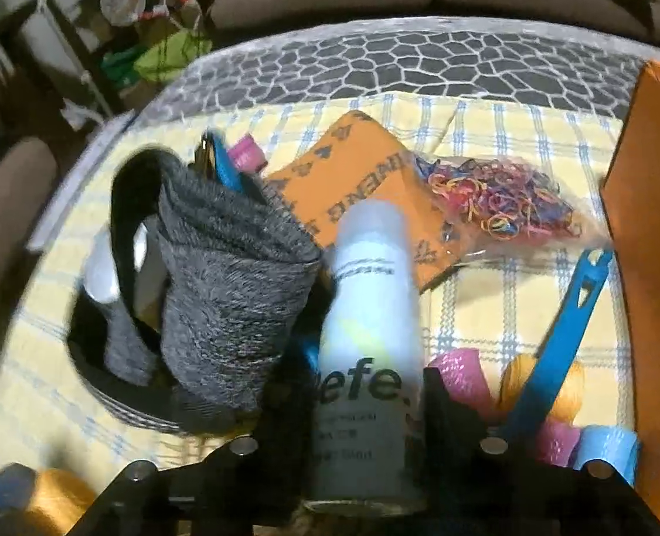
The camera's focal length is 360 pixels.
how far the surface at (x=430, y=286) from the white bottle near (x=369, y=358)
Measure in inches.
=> approx. 3.1 inches
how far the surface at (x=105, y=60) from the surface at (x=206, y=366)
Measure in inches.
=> approx. 68.5 inches
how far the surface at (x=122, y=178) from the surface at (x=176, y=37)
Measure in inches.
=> approx. 45.8 inches
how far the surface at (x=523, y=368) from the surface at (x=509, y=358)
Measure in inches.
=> approx. 0.9 inches
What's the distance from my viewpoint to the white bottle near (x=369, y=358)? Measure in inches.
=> approx. 3.8 inches
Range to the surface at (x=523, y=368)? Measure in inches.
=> approx. 4.6 inches
